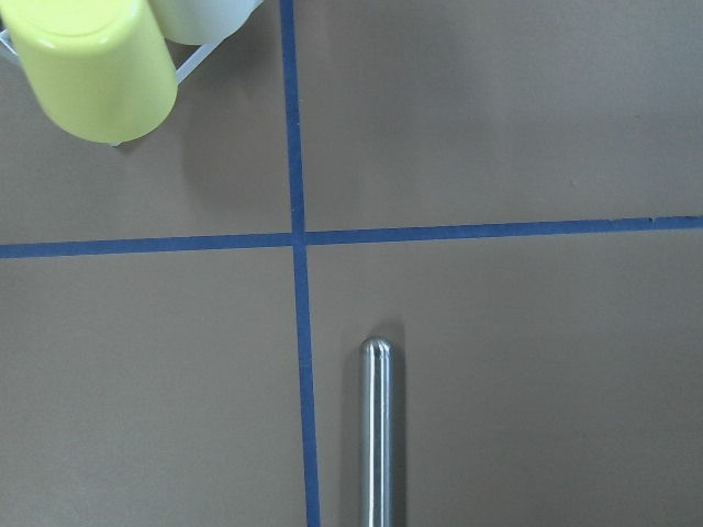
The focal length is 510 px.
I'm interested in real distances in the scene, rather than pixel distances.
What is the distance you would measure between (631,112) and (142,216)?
14.48 inches

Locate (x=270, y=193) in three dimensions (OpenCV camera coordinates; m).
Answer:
(-0.059, -0.053, 0.370)

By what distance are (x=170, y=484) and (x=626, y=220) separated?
0.388 meters

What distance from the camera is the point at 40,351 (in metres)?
0.364

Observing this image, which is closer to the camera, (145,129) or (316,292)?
(145,129)

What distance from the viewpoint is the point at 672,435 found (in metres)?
0.386

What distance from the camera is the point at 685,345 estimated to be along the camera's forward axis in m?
0.385

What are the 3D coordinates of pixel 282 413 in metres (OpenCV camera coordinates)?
(-0.050, 0.107, 0.372)

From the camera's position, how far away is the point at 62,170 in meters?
0.363

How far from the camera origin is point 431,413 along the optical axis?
37.7 cm

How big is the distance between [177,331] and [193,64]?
0.624 feet

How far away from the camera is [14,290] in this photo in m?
0.363

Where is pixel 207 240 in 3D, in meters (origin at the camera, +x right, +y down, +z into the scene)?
(-0.104, -0.018, 0.368)

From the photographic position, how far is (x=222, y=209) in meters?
0.369

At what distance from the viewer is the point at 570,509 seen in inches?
15.07

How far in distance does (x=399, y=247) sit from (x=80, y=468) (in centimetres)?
28.0

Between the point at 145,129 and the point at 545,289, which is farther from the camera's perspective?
the point at 545,289

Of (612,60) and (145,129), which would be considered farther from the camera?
(612,60)

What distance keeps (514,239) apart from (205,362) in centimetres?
24.3

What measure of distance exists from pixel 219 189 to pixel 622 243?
0.301 meters

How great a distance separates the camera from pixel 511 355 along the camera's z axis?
1.245ft
